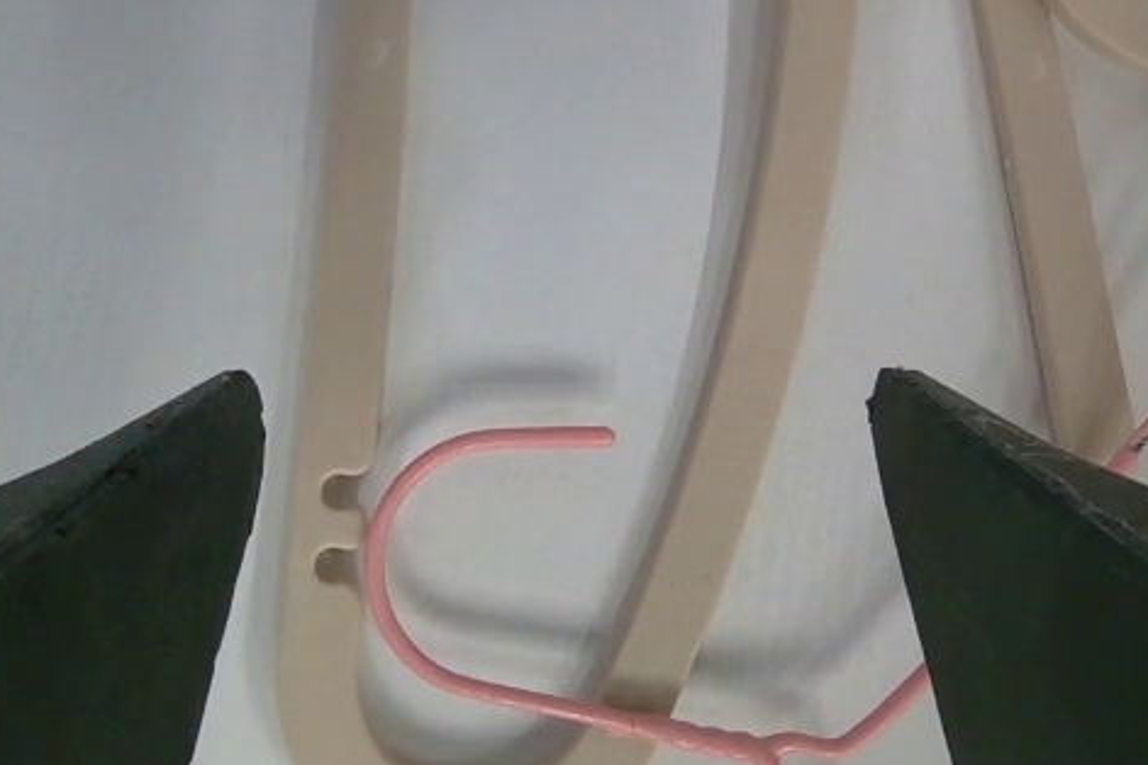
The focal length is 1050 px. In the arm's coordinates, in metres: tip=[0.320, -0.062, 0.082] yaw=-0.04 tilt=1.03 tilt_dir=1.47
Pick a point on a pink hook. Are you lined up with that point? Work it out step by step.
Pink hook: pixel (496, 437)
Going straight down, the gripper lands at: (535, 410)
Offset right in the image ≈ -0.009 m
Offset up in the image ≈ -0.006 m
Image right, in the arm's axes = (cos(yaw), sin(yaw)) = (cos(-0.04), sin(-0.04)) = (0.999, -0.040)
Image up, in the arm's axes = (-sin(yaw), cos(yaw)) = (0.040, 0.999)
Move = offset right · image right + offset up · image up = -0.009 · (0.999, -0.040) + (-0.006) · (0.040, 0.999) = (-0.009, -0.006) m
New position = tip + move = (0.320, -0.062) + (-0.009, -0.006) = (0.311, -0.068) m
Length of the move = √((-0.009)² + (-0.006)²) = 0.011 m
Lined up (within 0.02 m)? 0.011 < 0.02, so yes
